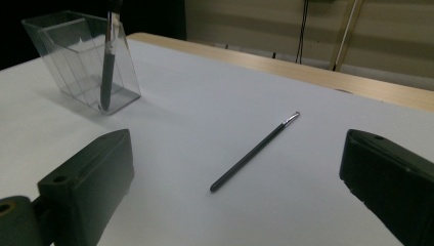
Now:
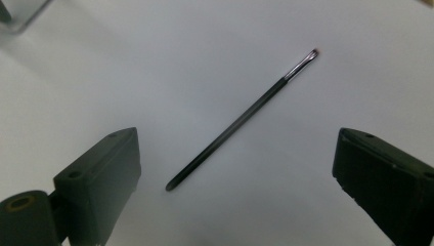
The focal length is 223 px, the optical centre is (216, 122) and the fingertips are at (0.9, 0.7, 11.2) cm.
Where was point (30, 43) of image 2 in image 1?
[115, 119]
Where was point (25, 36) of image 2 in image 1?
[113, 116]
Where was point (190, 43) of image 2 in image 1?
[217, 113]
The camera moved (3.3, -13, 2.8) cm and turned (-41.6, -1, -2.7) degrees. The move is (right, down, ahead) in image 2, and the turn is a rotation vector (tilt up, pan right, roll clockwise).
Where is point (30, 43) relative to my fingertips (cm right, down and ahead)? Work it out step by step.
In image 1: (115, 119)
Lens distortion: small
Corrected for the turn = (115, 119) rotated by (41.6, 1, 2.7) degrees = (89, -88)
Disparity in y = -88 - 43 = -131 px
Pixels from centre = -88 - 122 = -210 px
Depth = (focal length * move down - pixels from centre * move ahead) / disparity = (223 * (-13) - (-210) * 2.8) / (-131) = (-2899 - (-588)) / (-131) = -2311 / (-131) = 17.6 cm
Right of the camera ≈ -14.9 cm
Down from the camera ≈ -6.3 cm
Offset = (right, down, depth) - fingertips = (-14.9, -6.3, 17.6) - (0.9, 0.7, 11.2) = (-15.8, -7.0, 6.4) cm
If I closed now, would that point be between the fingertips? no
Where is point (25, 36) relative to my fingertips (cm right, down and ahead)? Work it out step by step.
In image 1: (113, 116)
Lens distortion: small
Corrected for the turn = (113, 116) rotated by (41.6, 1, 2.7) degrees = (85, -94)
Disparity in y = -94 - 36 = -130 px
Pixels from centre = -94 - 122 = -216 px
Depth = (focal length * move down - pixels from centre * move ahead) / disparity = (223 * (-13) - (-216) * 2.8) / (-130) = (-2899 - (-604.8)) / (-130) = -2294.2 / (-130) = 17.6 cm
Right of the camera ≈ -15.2 cm
Down from the camera ≈ -6.9 cm
Offset = (right, down, depth) - fingertips = (-15.2, -6.9, 17.6) - (0.9, 0.7, 11.2) = (-16.1, -7.6, 6.4) cm
If I closed now, would that point be between the fingertips? no
